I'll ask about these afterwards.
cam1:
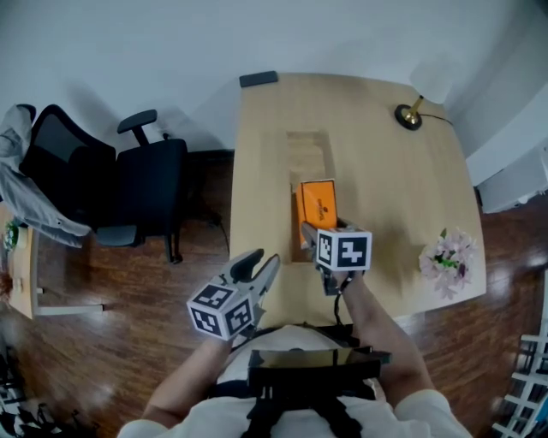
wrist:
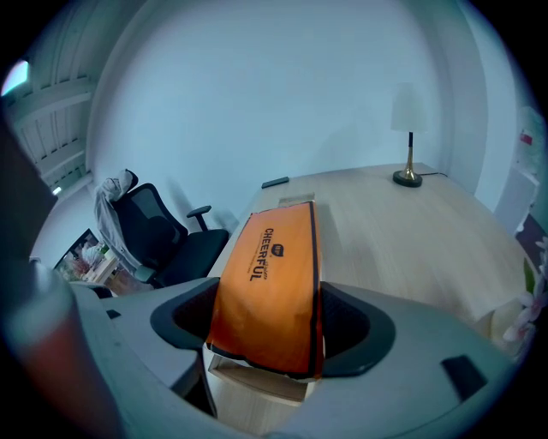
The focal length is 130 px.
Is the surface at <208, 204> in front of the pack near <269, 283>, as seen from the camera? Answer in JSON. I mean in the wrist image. {"answer": false}
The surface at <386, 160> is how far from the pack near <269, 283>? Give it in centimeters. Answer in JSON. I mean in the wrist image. {"answer_cm": 83.6}
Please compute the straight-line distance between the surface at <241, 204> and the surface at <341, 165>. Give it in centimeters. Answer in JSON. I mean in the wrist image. {"answer_cm": 67.5}
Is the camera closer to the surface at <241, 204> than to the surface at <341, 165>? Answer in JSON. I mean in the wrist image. {"answer": false}
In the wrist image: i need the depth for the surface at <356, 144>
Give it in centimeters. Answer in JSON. {"answer_cm": 54.3}
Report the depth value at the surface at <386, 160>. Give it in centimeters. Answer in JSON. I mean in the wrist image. {"answer_cm": 53.9}
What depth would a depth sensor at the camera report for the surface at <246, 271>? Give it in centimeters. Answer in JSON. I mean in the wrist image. {"answer_cm": 10.2}
